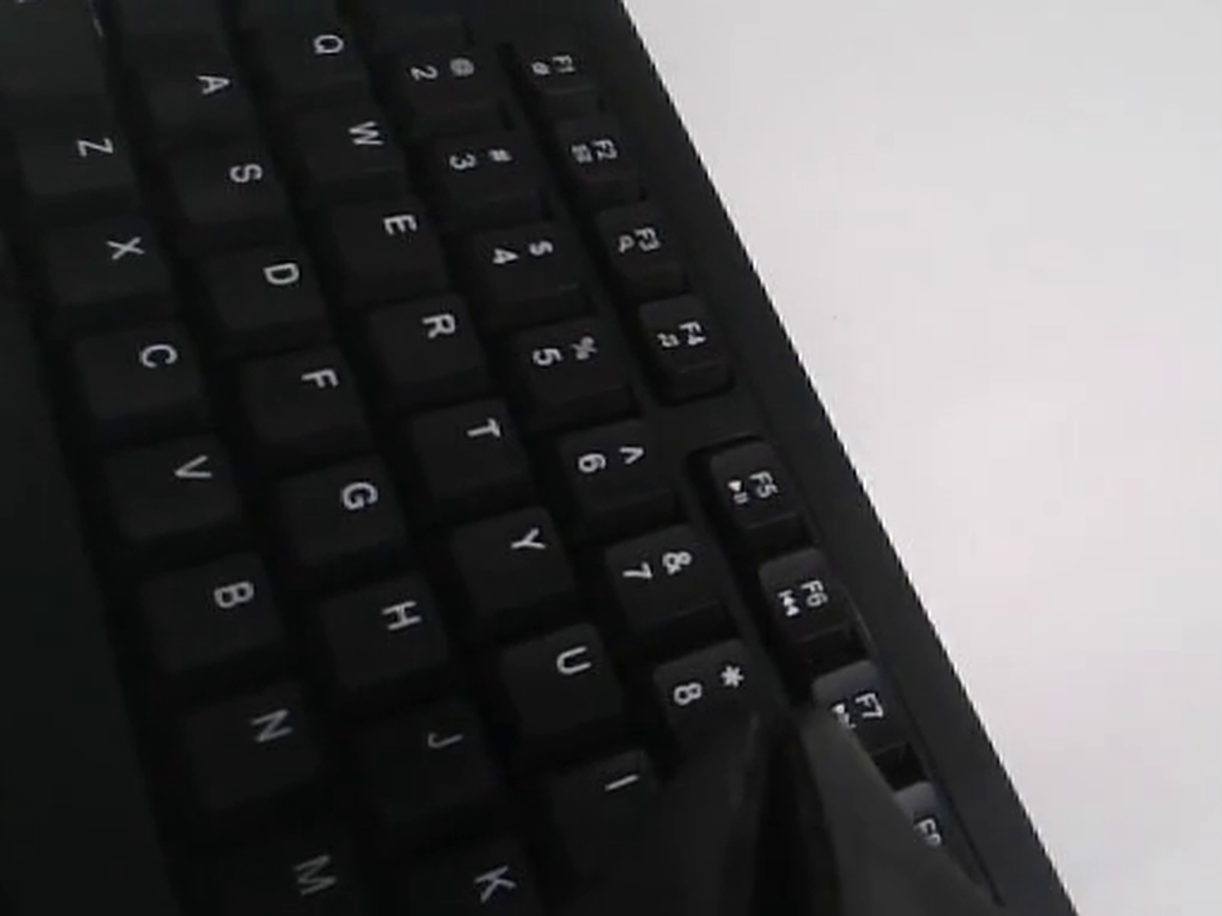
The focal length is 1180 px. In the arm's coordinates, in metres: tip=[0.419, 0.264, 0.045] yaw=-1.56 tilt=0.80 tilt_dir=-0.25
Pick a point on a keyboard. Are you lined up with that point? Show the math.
Keyboard: at (429, 489)
Where the gripper would land if lowered straight down: (691, 895)
Offset right in the picture ≈ -0.039 m
Offset up in the picture ≈ 0.053 m
Picture right, in the arm's axes = (cos(yaw), sin(yaw)) = (cos(-1.56), sin(-1.56)) = (0.011, -1.000)
Picture up, in the arm's axes = (-sin(yaw), cos(yaw)) = (1.000, 0.011)
Move = offset right × picture right + offset up × picture up = -0.039 × (0.011, -1.000) + 0.053 × (1.000, 0.011) = (0.053, 0.040) m
New position = tip + move = (0.419, 0.264) + (0.053, 0.040) = (0.472, 0.304) m
Distance to move = √(0.053² + 0.040²) = 0.066 m
Lined up (within 0.02 m)? 0.066 ≥ 0.02, so no
